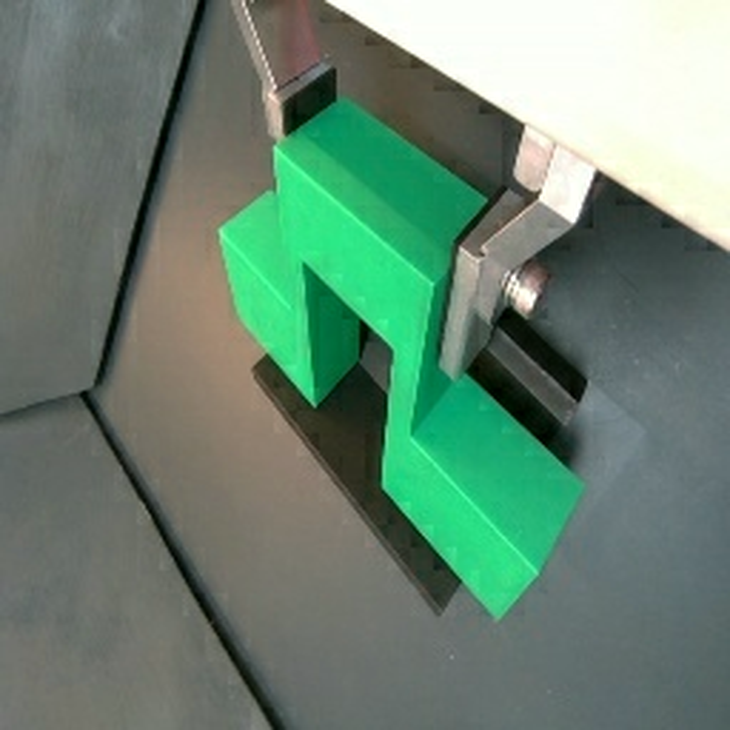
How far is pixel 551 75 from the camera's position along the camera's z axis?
6.5 cm

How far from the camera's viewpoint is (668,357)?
0.540 feet

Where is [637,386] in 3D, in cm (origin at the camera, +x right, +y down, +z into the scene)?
(10.8, 0.6, 17.0)

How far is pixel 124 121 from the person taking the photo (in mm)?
280

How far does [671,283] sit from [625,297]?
15 millimetres

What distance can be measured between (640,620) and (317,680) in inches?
6.78

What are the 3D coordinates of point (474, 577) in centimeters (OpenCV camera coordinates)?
(4.3, 5.9, 16.2)

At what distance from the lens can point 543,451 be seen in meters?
0.15

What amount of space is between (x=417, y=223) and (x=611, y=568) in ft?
0.45

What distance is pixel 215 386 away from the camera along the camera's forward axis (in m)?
0.29

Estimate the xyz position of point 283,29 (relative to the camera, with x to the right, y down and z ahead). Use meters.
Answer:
(-0.022, -0.076, 0.133)

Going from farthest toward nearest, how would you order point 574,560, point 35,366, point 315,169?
point 35,366 → point 574,560 → point 315,169

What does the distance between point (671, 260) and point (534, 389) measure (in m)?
0.07

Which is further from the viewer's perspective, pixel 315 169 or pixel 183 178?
pixel 183 178

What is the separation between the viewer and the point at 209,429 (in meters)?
0.29

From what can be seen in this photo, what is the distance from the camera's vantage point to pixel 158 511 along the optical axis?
1.070 ft

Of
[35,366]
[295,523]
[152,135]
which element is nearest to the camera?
[295,523]

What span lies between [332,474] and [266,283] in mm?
69

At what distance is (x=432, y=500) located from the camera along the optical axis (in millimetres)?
162

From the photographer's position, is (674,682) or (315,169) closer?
(315,169)

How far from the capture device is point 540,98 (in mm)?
67

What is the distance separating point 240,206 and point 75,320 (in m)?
0.16

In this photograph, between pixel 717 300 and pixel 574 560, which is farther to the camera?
pixel 574 560
